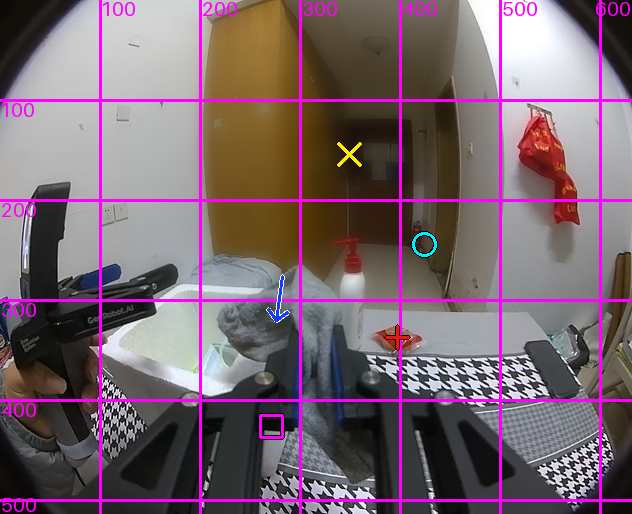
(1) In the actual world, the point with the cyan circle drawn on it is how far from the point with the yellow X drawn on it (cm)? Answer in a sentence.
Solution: The point with the yellow X drawn on it lies at a distance from the point with the cyan circle drawn on it of about 181.0 cm.
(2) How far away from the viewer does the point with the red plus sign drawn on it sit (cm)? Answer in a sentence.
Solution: The depth at the point with the red plus sign drawn on it is 41.1 cm.
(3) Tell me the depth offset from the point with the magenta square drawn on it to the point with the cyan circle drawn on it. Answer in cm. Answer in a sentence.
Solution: The depth of the point with the cyan circle drawn on it exceeds that of the point with the magenta square drawn on it by 316.5 cm.
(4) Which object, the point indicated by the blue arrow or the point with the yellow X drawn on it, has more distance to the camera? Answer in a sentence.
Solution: Between the point indicated by the blue arrow and the point with the yellow X drawn on it, the object deeper in the scene is the point with the yellow X drawn on it.
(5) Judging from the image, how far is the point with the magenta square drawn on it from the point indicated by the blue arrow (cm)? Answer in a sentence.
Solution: Taking depth into account, the point with the magenta square drawn on it and the point indicated by the blue arrow are 6.7 cm apart.
